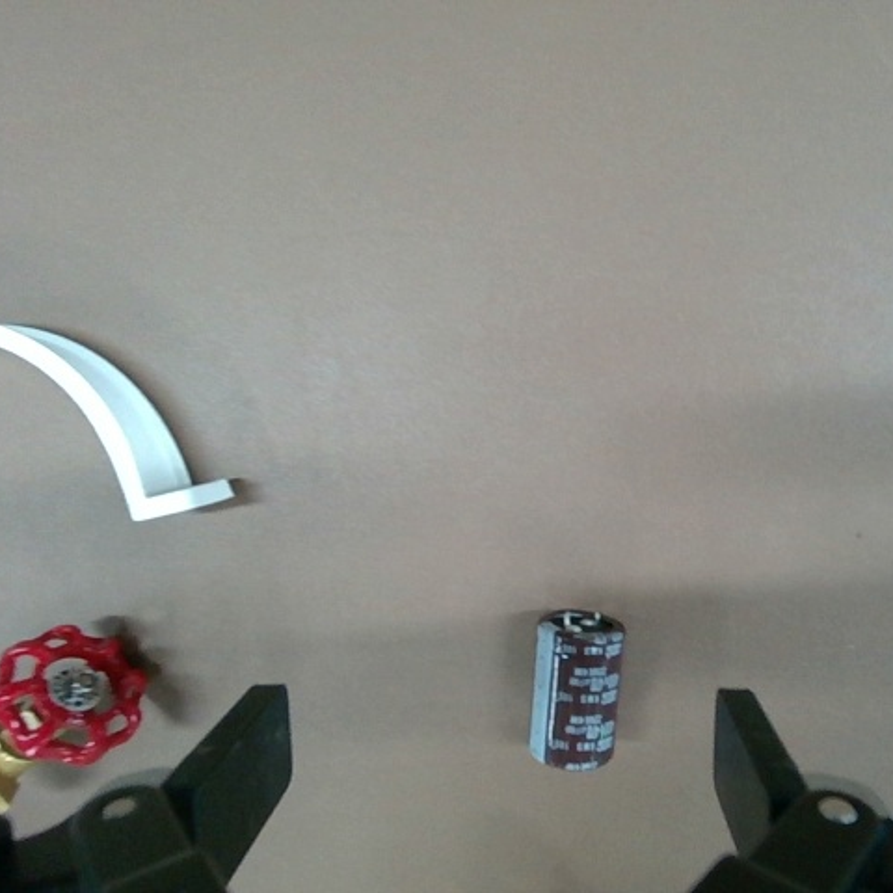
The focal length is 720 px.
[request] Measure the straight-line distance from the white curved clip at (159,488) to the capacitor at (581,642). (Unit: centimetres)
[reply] It comes to 16.1 cm.
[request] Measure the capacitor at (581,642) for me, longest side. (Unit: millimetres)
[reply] I'd put the capacitor at (581,642) at 51 mm.
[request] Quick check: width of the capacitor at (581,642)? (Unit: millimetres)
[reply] Probably around 28 mm.
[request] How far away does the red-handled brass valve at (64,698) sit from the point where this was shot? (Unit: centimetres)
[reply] The red-handled brass valve at (64,698) sits about 24.8 cm away.
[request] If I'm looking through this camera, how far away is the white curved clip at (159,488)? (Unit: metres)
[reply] 0.259 m, roughly.
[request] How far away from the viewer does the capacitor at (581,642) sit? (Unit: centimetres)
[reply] The depth is 23.3 cm.
